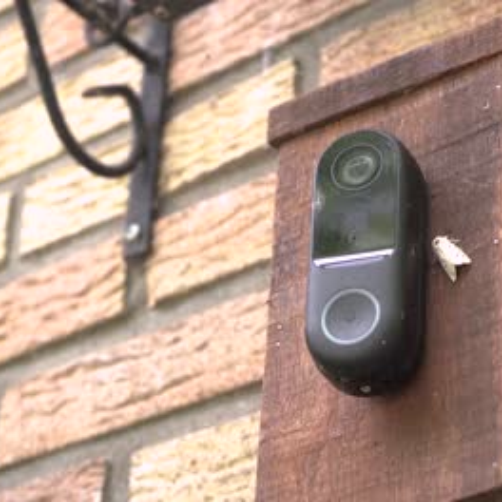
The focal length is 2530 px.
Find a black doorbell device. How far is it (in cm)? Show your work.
Pixel: (367, 265)
Edges: (364, 394), (369, 132)
Size in pixels = sqrt((369 - 364)^2 + (394 - 132)^2) = 262 px
Physical size: about 12.5 cm
Distance = focal length * physical size / size in pixels = 2530 * 12.5 / 262 = 120.7 cm
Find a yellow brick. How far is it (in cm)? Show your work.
Pixel: (179, 168)
Edges: (21, 232), (293, 88)
Size in pixels = sqrt((293 - 21)^2 + (232 - 88)^2) = 308 px
Physical size: about 19.1 cm
Distance = focal length * physical size / size in pixels = 2530 * 19.1 / 308 = 156.9 cm
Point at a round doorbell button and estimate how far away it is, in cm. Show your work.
Pixel: (350, 316)
Edges: (326, 335), (375, 299)
Size in pixels = sqrt((375 - 326)^2 + (335 - 299)^2) = 61 px
Physical size: about 2.9 cm
Distance = focal length * physical size / size in pixels = 2530 * 2.9 / 61 = 120.3 cm
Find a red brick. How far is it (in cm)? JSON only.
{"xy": [135, 381], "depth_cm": 150.7}
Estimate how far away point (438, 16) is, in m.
1.454
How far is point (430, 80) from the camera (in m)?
1.282
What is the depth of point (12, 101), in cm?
171.8
